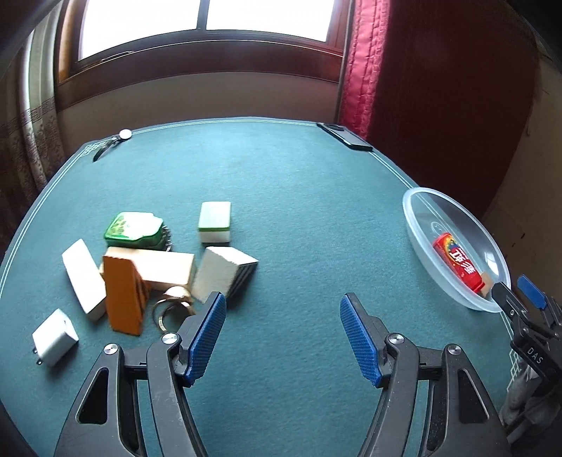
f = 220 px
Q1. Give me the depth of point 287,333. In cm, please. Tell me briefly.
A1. Point 287,333 lies at roughly 15.1 cm from the camera.

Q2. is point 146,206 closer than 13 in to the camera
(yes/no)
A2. Yes.

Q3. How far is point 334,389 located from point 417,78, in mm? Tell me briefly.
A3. A string stretched from point 334,389 to point 417,78 would measure 714 mm.

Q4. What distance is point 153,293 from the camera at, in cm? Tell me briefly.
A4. From the viewpoint of this photo, point 153,293 is 15.3 cm away.

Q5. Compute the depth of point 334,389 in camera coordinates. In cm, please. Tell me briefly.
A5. The depth of point 334,389 is 12.4 cm.

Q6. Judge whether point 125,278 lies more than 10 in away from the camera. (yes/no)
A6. No.

